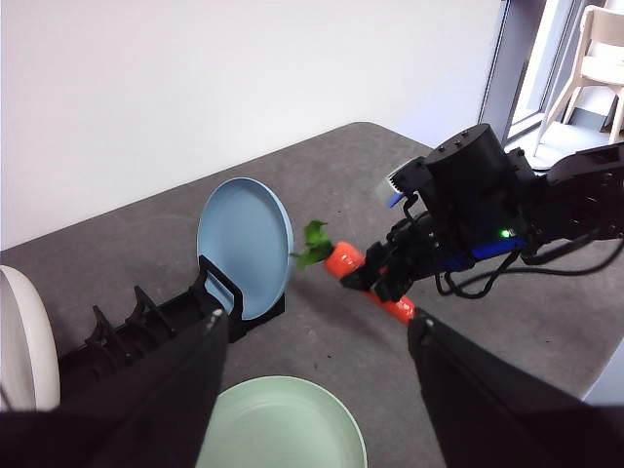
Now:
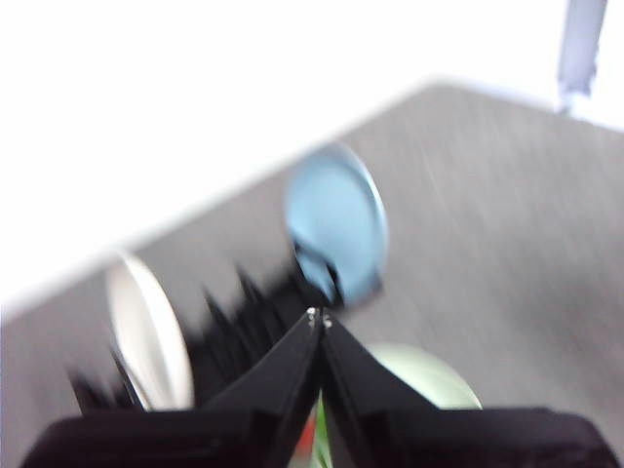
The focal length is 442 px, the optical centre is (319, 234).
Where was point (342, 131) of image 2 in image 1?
[268, 151]
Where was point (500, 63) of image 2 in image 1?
[423, 110]
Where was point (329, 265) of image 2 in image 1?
[232, 287]
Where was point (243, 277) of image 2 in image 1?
[138, 288]
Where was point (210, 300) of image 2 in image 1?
[97, 313]
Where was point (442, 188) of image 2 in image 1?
[354, 222]
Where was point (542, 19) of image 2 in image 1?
[464, 77]
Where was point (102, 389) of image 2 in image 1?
out of view
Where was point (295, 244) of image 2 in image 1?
[201, 261]
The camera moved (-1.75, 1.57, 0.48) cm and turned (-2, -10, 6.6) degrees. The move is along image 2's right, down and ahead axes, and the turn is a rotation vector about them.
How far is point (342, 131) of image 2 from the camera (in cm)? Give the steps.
In image 1: (268, 151)
Lens distortion: small
Without the rotation = (268, 151) rotated by (2, 10, -6.6) degrees = (335, 138)
Shift in x = 335 - 342 = -7 px, too small to triangulate
Depth ~ 103.2 cm
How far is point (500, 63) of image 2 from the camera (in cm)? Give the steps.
In image 1: (423, 110)
Lens distortion: small
Without the rotation = (423, 110) rotated by (2, 10, -6.6) degrees = (493, 69)
Shift in x = 493 - 500 = -7 px, too small to triangulate
Depth ~ 138.1 cm
